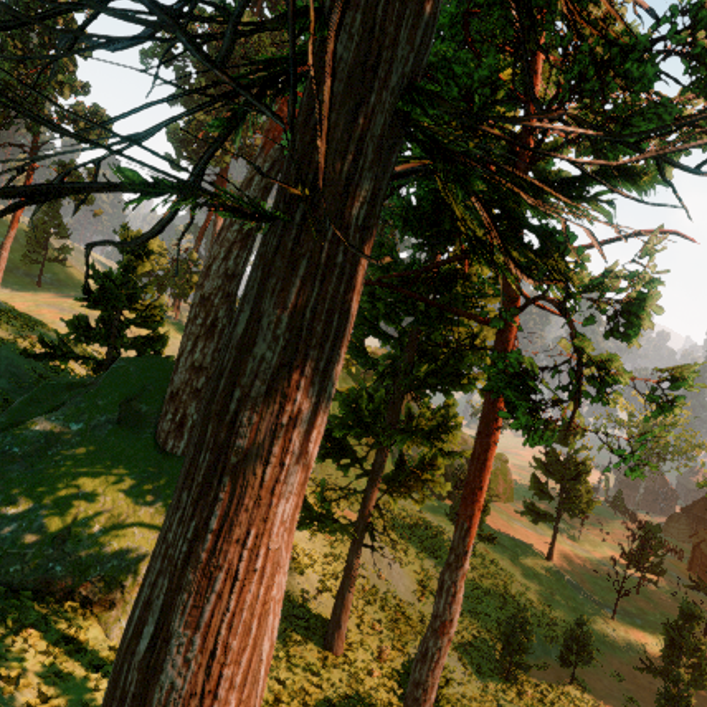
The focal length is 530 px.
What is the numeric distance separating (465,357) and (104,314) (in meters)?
16.8

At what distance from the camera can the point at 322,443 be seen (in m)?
21.1

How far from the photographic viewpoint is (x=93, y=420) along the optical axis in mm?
18945

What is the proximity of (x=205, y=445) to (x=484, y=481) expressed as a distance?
9.17 metres

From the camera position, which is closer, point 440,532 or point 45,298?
point 440,532

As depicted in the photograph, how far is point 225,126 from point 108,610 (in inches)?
561

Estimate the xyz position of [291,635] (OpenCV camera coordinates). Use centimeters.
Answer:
(-209, 1006, 1932)

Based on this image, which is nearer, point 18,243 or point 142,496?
point 142,496

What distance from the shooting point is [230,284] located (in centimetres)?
1973

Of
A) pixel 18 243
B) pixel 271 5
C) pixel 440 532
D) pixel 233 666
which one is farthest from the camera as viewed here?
pixel 18 243

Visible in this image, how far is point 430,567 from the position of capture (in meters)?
31.3

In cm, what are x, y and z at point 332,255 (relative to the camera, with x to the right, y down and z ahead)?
(-19, -108, 582)

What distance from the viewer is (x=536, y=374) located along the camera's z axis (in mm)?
8888

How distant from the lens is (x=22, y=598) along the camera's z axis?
1475 centimetres

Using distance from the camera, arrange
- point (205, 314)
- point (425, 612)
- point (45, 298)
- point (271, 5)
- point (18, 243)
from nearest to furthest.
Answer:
1. point (205, 314)
2. point (425, 612)
3. point (45, 298)
4. point (271, 5)
5. point (18, 243)

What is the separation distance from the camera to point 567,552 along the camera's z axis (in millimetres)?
47571

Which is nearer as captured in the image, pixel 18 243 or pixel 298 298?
pixel 298 298

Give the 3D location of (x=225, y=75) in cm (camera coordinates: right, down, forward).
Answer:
(-77, -172, 335)

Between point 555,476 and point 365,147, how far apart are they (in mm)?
40345

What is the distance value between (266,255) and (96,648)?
1375 cm

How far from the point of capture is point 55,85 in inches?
1341

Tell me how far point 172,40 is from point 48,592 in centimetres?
1532

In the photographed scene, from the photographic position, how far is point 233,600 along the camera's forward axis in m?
5.63
